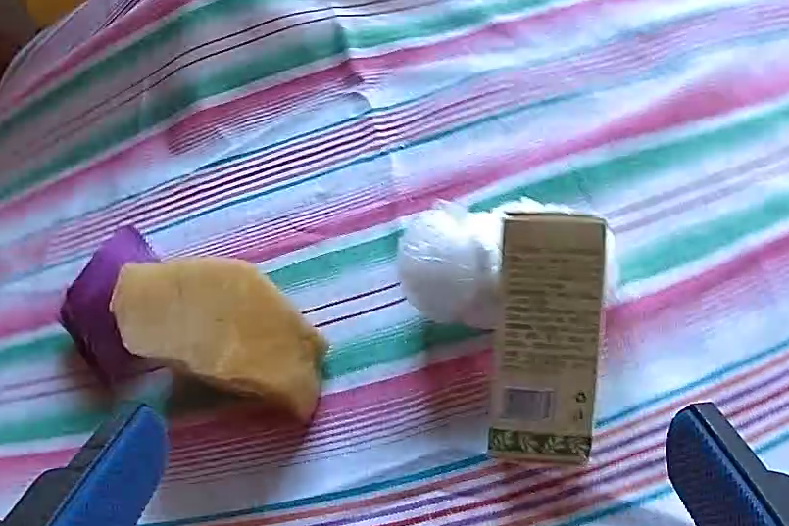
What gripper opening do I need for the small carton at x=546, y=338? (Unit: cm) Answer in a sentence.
The breadth of the small carton at x=546, y=338 is about 3.1 cm.
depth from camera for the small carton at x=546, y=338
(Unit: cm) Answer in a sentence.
The small carton at x=546, y=338 lies at roughly 16.2 cm from the camera.
